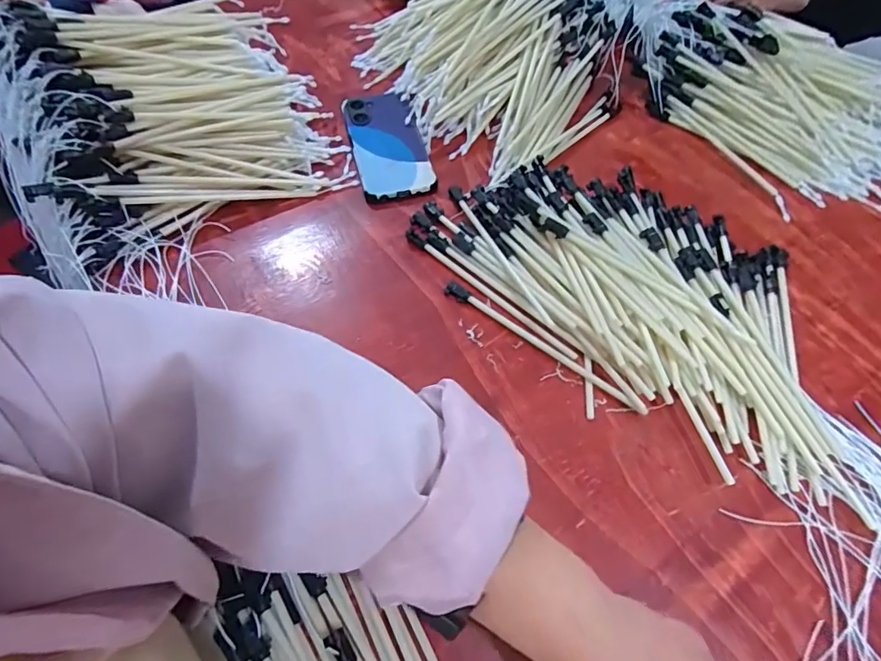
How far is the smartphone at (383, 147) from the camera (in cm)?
53.5
